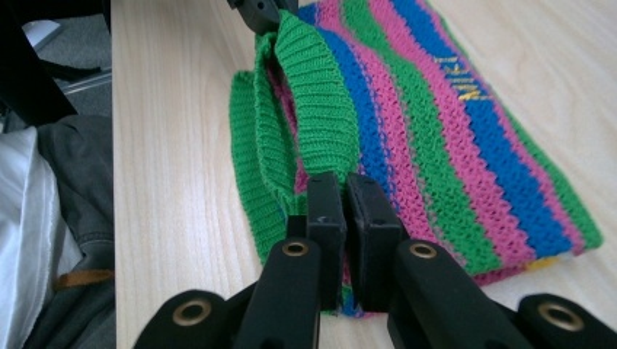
**Question:** The spot at pixel <550, 64>: how much farther than the spot at pixel <476, 111>?
**Answer:** Around 6.2 cm

**Question:** depth of the spot at pixel <526, 64>
**Answer:** Around 18.3 cm

**Question:** The spot at pixel <584, 237> is how far from the spot at pixel <304, 218>?
**Answer:** Around 8.8 cm

**Question:** How far back from the lens is the spot at pixel <99, 246>?
**Answer:** Around 27.2 cm

**Question:** which is deeper the spot at pixel <106, 326> or the spot at pixel <584, 237>
**Answer:** The spot at pixel <106, 326>

**Question:** Using depth, how far is the spot at pixel <526, 64> from the spot at pixel <476, 111>?
**Answer:** Around 9.8 cm

